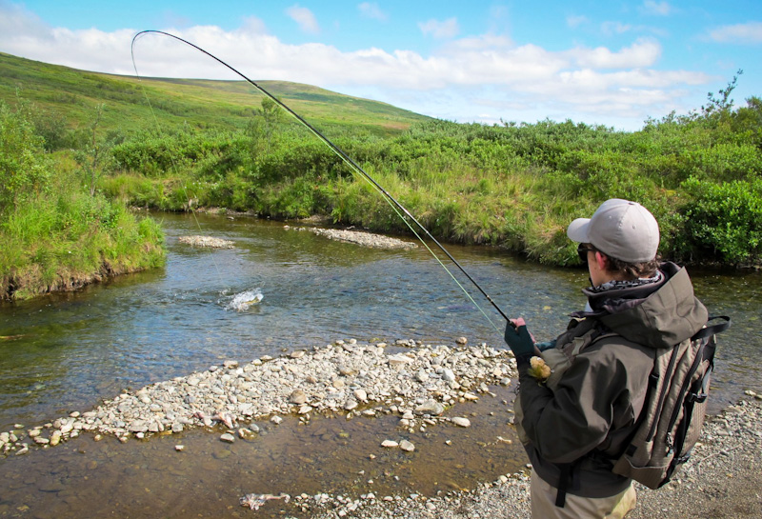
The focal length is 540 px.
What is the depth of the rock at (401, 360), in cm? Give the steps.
Endpoints: (387, 360), (412, 359)
Physical size ≈ 36.6 cm
Apparent size = √((412 - 387)² + (360 - 359)²) = 25 px
Distance from the camera = focal length × physical size / apparent size = 540 × 36.6 / 25 = 790.6 cm
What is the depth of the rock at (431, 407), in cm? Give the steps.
Endpoints: (415, 407), (444, 410)
Physical size ≈ 34.8 cm
Apparent size = √((444 - 415)² + (410 - 407)²) = 29 px
Distance from the camera = focal length × physical size / apparent size = 540 × 34.8 / 29 = 648.0 cm
